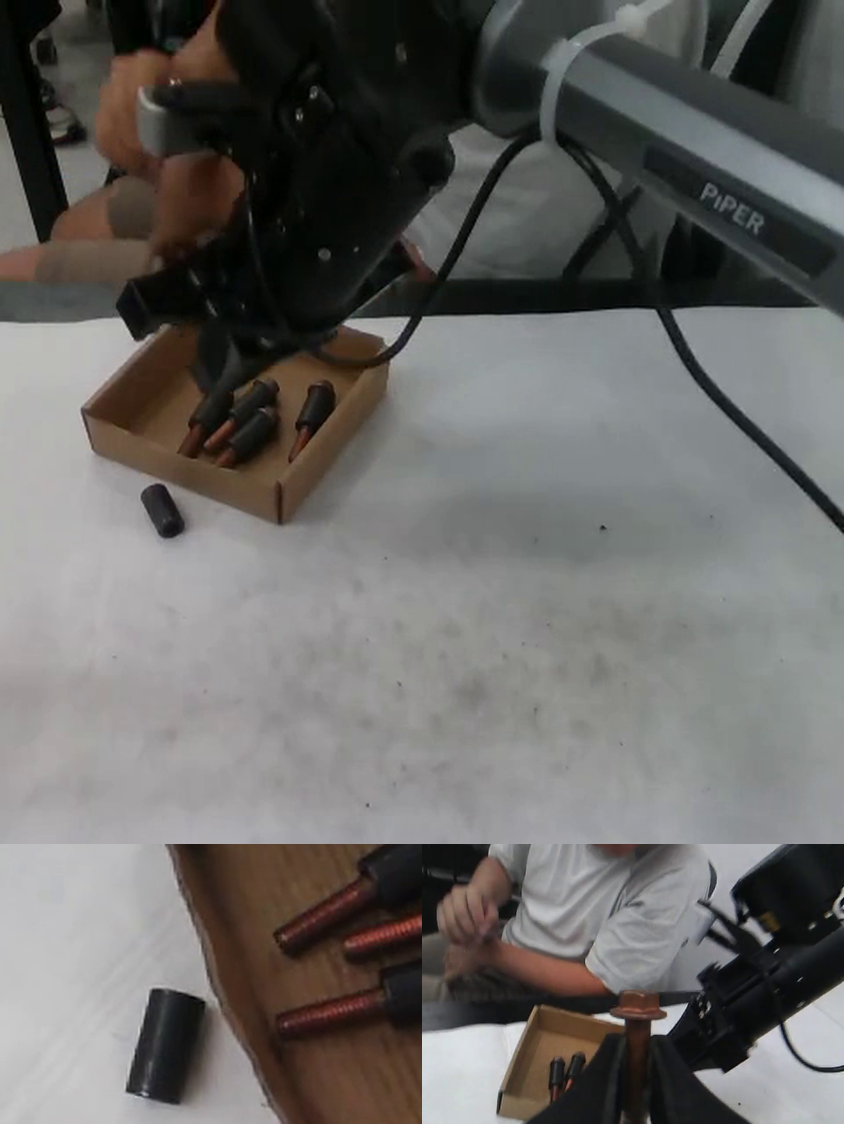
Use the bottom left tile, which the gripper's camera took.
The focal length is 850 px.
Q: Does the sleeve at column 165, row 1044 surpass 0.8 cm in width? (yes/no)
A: yes
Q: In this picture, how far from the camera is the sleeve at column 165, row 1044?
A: around 26.0 cm
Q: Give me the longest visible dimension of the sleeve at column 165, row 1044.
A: around 3.5 cm
